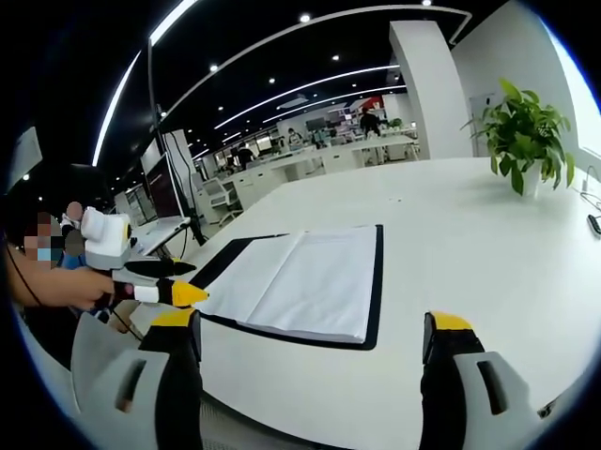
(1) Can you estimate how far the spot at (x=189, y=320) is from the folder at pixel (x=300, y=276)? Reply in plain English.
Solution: Around 11.4 inches, point to point.
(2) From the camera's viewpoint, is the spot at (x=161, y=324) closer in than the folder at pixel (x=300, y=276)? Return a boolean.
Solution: True
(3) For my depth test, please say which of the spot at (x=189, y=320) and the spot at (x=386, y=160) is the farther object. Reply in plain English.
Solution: The spot at (x=386, y=160) sits farther back.
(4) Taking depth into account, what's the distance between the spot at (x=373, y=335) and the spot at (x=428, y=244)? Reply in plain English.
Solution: Straight line: 8.8 inches.
